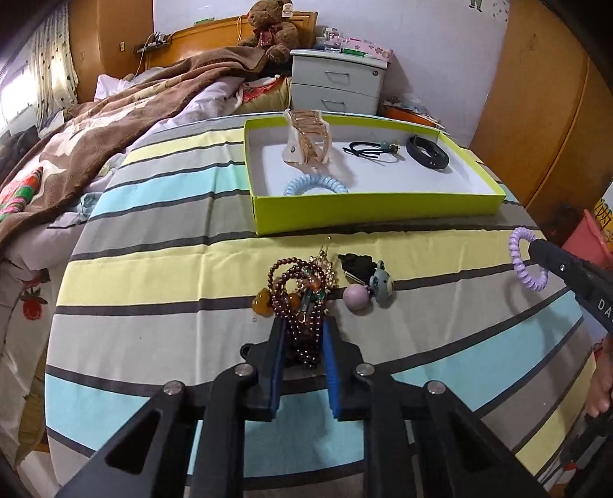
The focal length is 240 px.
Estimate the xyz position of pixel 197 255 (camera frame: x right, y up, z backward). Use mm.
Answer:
(-72, 6, -151)

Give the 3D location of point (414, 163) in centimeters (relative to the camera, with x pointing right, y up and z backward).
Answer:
(13.6, 12.2, -24.8)

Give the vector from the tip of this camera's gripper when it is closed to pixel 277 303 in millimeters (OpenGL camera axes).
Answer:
(-13, 13, 5)

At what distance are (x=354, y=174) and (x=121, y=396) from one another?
10.17 inches

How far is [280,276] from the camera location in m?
0.14

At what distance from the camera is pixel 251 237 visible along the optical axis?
162mm

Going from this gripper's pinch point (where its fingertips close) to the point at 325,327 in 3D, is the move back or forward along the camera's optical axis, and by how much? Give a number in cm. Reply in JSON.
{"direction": "back", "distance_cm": 1.9}

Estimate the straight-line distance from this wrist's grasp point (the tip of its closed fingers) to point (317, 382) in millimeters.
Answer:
34

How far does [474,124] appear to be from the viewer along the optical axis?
948 mm

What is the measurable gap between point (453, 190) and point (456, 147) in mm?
85

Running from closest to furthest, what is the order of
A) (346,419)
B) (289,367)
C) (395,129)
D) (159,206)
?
(346,419) < (289,367) < (159,206) < (395,129)

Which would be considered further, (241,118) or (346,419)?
(241,118)

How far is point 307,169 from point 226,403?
0.20m

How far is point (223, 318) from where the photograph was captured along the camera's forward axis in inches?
5.01

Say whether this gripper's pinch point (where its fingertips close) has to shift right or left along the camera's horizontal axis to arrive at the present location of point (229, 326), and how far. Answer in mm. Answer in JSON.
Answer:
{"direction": "left", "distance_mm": 41}

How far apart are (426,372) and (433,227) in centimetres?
12.7

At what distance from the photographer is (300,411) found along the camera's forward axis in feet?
0.33

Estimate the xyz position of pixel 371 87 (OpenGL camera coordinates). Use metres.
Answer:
(0.274, 0.710, -0.729)

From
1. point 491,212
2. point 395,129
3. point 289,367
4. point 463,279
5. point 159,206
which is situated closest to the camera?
point 289,367

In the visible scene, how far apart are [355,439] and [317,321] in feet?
0.22

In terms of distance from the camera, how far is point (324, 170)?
0.21 metres

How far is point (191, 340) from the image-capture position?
0.12 m

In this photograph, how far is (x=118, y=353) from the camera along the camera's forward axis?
4.14 inches

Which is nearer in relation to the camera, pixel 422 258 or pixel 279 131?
pixel 422 258

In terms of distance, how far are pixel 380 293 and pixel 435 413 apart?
3.30 inches

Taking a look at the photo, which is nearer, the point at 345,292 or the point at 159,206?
the point at 345,292

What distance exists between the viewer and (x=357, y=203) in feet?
0.51
